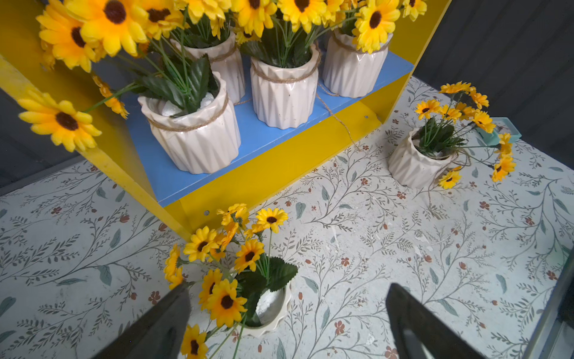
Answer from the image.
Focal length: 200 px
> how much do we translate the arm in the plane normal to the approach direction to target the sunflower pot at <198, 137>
Left 8.8 centimetres, up 3.2 centimetres
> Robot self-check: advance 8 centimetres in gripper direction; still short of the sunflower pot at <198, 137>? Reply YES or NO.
YES
